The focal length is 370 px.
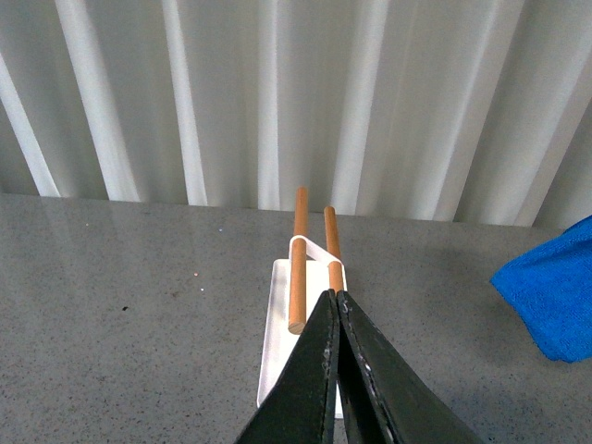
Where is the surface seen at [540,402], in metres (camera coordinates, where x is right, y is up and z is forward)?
(0.264, -0.189, 0.394)

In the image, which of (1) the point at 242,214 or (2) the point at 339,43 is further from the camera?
(1) the point at 242,214

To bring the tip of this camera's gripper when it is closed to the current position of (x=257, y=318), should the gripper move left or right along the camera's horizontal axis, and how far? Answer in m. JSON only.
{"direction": "left", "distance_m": 0.058}

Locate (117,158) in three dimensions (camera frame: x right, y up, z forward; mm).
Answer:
(-326, 126, 670)

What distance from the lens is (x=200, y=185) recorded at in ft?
2.273

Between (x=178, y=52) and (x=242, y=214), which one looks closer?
(x=178, y=52)

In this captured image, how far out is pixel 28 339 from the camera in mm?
434

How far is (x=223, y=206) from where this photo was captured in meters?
0.736

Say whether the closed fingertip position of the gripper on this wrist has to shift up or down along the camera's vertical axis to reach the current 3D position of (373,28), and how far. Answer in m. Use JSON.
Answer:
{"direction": "up", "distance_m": 0.314}

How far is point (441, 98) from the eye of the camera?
23.97 inches

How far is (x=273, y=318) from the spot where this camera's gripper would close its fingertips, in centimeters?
38.6

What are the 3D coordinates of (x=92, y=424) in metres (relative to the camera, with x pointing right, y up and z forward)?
(-0.194, -0.188, 0.349)

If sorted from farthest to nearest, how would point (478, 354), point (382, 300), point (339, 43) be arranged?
point (339, 43) > point (382, 300) > point (478, 354)

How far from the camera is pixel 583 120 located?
617 millimetres

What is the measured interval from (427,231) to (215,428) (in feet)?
1.658

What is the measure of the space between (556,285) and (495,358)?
0.151 m

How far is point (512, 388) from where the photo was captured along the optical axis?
407mm

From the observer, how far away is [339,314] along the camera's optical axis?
0.087 meters

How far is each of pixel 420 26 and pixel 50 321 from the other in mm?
654

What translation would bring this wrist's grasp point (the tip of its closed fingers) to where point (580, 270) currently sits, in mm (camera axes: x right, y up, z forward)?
(240, -16, 218)

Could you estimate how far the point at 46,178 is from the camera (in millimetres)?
707

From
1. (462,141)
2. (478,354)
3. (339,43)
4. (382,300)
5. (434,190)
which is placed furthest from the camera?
(434,190)

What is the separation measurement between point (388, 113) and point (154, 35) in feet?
1.310

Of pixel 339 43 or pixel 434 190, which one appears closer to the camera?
pixel 339 43

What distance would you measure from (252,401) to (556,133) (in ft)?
2.009

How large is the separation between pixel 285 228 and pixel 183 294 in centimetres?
23.2

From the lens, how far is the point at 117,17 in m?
0.561
